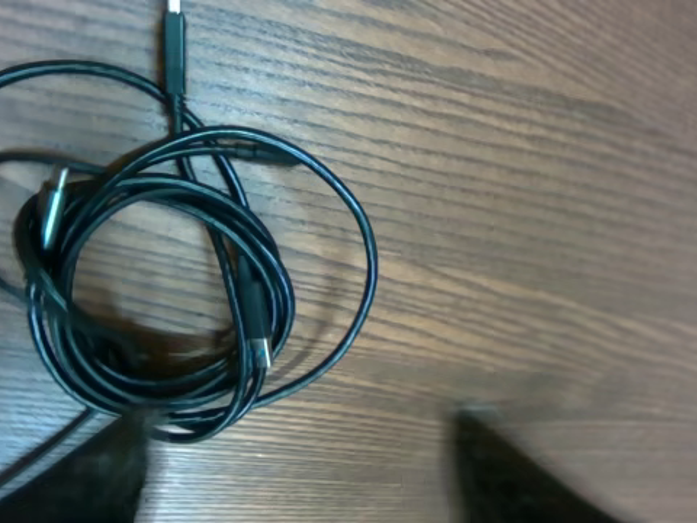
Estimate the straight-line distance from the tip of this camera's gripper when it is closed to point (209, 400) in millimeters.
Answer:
129

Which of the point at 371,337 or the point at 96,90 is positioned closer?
the point at 96,90

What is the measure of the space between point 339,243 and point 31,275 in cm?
13.4

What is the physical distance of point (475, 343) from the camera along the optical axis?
28.9 cm

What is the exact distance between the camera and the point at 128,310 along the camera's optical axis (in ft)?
0.650

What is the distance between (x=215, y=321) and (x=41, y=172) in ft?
0.313

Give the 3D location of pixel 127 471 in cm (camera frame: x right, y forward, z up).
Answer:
(-3.6, 7.4, -3.5)

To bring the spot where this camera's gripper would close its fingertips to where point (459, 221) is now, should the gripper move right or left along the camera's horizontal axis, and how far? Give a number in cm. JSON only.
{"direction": "right", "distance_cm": 6.9}

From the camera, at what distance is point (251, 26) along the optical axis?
19.8 centimetres

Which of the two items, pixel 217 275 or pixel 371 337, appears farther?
pixel 371 337

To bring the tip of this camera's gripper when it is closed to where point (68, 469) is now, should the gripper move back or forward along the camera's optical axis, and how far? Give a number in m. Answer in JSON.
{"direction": "back", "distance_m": 0.033}

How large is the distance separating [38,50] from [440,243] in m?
0.204

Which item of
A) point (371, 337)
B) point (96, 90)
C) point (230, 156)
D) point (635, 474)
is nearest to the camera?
point (96, 90)

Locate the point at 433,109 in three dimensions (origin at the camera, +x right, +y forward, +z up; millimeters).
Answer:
(43, 244, 77)

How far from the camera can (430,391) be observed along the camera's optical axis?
281 mm

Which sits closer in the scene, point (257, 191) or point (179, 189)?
point (179, 189)

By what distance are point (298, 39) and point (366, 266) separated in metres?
0.112

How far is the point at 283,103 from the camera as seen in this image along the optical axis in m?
0.210

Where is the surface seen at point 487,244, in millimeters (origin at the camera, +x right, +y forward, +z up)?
(78, 277, 10)

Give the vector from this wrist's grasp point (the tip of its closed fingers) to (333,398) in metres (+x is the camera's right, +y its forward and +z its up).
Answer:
(0.000, 0.158, -0.040)

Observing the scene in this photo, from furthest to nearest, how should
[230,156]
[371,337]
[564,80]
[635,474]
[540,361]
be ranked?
[635,474] → [540,361] → [564,80] → [371,337] → [230,156]

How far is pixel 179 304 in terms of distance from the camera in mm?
207

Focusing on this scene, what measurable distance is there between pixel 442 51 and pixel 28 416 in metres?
0.255

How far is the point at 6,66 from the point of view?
16.2 centimetres

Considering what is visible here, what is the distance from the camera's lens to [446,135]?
0.821 ft

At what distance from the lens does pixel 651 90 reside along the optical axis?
309mm

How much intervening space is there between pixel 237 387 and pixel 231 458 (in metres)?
0.054
